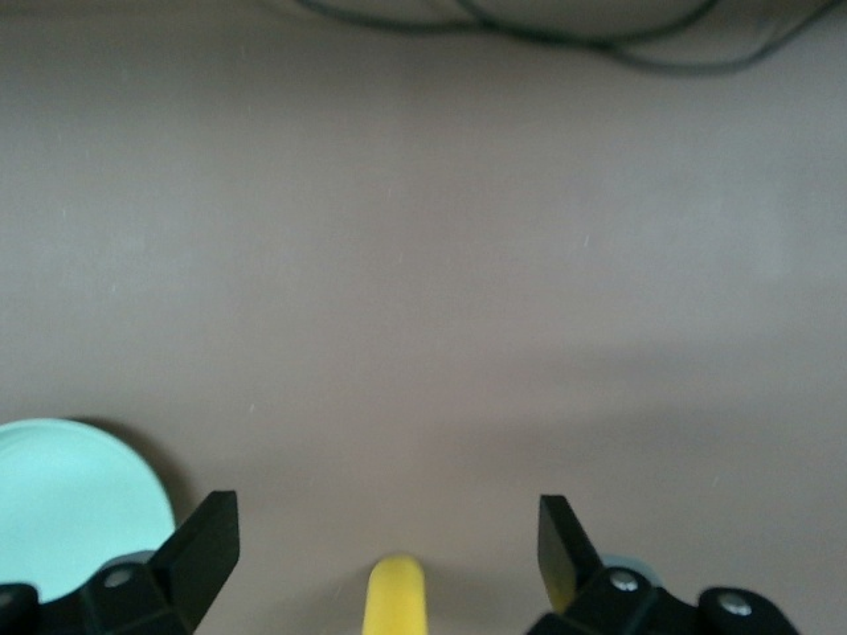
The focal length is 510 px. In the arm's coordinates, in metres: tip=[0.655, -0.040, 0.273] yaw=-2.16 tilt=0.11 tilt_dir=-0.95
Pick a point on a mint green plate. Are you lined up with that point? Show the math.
Mint green plate: pixel (84, 503)
Spot straight below the gripper: (399, 386)
Gap right in the picture ≈ -0.265 m
Gap up in the picture ≈ -0.092 m
Picture right, in the arm's axes = (cos(yaw), sin(yaw)) = (cos(-2.16), sin(-2.16)) = (-0.556, -0.831)
Picture up, in the arm's axes = (-sin(yaw), cos(yaw)) = (0.831, -0.556)
Move = gap right · picture right + gap up · picture up = -0.265 · (-0.556, -0.831) + (-0.092) · (0.831, -0.556) = (0.071, 0.271) m
Target = tip + move = (0.655, -0.040) + (0.071, 0.271) = (0.726, 0.231) m
Length of the move = √(0.071² + 0.271²) = 0.280 m
Lined up (within 0.02 m)? 0.280 ≥ 0.02, so no
